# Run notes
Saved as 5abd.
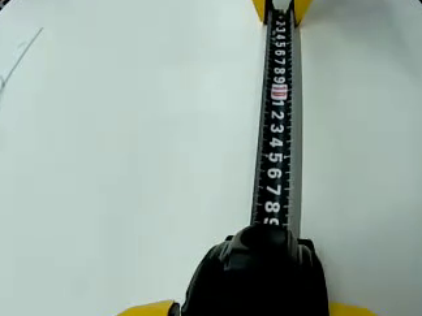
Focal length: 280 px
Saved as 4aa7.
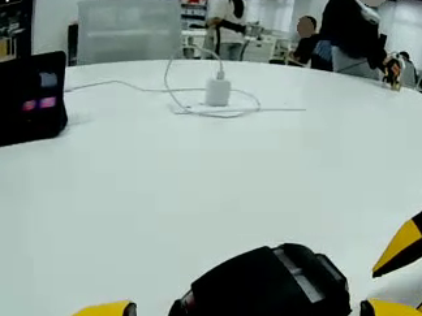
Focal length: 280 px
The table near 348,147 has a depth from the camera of 43.3 cm.
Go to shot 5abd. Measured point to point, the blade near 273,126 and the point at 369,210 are 8.2 cm apart.
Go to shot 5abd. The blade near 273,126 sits 17.7 cm from the camera.
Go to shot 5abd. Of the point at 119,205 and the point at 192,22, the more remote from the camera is the point at 192,22.
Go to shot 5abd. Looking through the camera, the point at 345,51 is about 20.4 cm away.
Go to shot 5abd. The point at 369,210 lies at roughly 14.7 cm from the camera.
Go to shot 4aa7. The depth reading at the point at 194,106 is 52.9 cm.
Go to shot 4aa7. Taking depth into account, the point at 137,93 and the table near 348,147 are 45.5 cm apart.
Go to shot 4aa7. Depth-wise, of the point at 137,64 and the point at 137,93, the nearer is the point at 137,93.
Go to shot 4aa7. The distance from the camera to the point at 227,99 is 53.0 cm.
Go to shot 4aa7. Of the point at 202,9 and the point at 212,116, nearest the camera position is the point at 212,116.
